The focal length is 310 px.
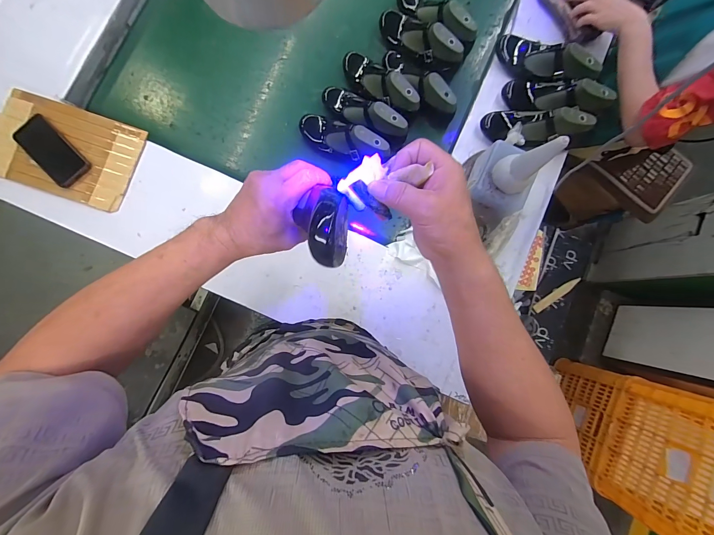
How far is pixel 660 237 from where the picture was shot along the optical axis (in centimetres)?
129.1

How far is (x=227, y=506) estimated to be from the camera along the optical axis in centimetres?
17.0

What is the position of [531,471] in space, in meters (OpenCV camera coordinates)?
(0.162, 0.190, 0.291)

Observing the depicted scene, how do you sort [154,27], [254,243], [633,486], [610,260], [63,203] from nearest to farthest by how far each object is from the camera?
[254,243] → [63,203] → [154,27] → [633,486] → [610,260]

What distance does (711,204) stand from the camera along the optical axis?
1151 millimetres

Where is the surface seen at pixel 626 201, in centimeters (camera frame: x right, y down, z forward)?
(90.0, -22.0, 104.8)

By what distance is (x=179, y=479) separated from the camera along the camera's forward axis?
0.176 metres

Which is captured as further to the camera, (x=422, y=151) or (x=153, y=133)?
(x=153, y=133)

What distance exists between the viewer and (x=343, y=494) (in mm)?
195

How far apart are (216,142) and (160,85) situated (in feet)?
0.623

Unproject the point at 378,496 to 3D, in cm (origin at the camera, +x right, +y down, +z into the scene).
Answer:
(1.4, 14.4, 19.6)

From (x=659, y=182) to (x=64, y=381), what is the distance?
1.522 metres

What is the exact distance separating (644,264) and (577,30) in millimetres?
1058

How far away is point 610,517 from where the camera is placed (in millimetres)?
1763

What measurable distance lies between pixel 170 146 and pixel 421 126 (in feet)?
2.046

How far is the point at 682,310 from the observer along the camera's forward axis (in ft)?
4.219

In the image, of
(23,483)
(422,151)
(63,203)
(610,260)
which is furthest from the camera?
(610,260)

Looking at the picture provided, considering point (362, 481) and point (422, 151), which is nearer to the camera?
point (362, 481)

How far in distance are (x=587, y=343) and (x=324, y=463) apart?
1.723m

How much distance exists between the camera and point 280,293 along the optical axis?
691mm

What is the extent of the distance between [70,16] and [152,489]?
1120mm

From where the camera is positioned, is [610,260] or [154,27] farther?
[610,260]

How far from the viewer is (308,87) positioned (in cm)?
81.2
